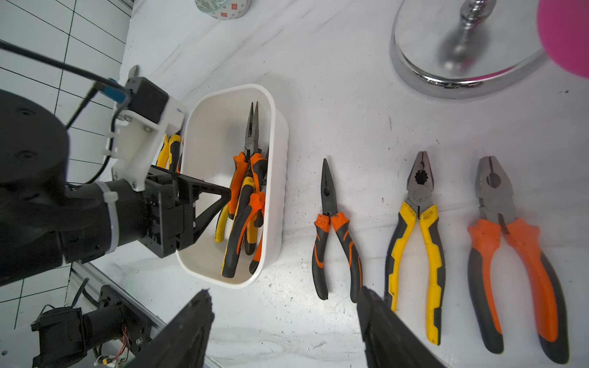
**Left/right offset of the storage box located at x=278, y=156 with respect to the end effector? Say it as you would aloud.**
One centimetre to the left

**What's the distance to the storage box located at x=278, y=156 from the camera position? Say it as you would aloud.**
Twenty-six centimetres

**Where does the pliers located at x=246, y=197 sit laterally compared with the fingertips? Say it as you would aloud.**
Six centimetres to the left

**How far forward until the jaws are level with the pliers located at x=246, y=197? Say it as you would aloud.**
Eighteen centimetres

